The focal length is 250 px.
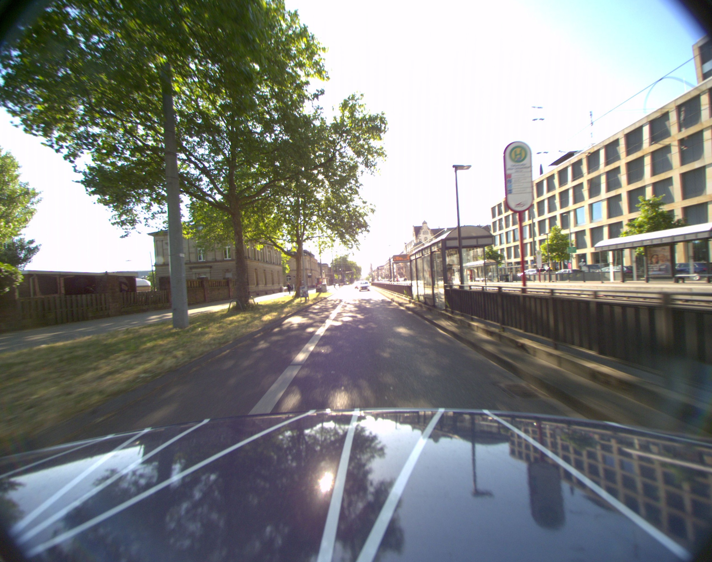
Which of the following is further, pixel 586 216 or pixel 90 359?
pixel 586 216

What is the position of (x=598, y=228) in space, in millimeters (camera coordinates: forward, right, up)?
(37451, 36117, 8310)

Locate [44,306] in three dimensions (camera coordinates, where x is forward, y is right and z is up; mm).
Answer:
(12014, -15012, -1067)

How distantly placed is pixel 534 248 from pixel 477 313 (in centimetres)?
4742

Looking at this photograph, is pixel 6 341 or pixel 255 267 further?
pixel 255 267

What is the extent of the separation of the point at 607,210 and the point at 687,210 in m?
8.80

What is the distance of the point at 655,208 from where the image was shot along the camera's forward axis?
24983mm

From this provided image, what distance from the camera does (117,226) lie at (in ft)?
48.2

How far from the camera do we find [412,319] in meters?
10.1

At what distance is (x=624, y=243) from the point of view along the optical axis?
49.7 feet

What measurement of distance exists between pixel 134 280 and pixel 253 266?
18.1 meters

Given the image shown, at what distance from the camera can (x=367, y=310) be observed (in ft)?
45.0

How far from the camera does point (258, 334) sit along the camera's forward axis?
7.78 metres

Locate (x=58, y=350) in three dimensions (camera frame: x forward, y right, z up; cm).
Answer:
(730, -872, -193)

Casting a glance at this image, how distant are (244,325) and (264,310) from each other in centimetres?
492

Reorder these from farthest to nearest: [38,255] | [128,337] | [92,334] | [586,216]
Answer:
1. [586,216]
2. [38,255]
3. [92,334]
4. [128,337]

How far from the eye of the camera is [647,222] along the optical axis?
2441 cm

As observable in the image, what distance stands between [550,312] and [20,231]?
3202cm

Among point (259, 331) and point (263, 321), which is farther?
point (263, 321)

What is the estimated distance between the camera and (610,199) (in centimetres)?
3529

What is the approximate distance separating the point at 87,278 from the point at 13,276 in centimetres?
443

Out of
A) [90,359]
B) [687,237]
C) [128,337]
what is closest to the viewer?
[90,359]

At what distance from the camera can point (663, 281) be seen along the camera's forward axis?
14768 millimetres
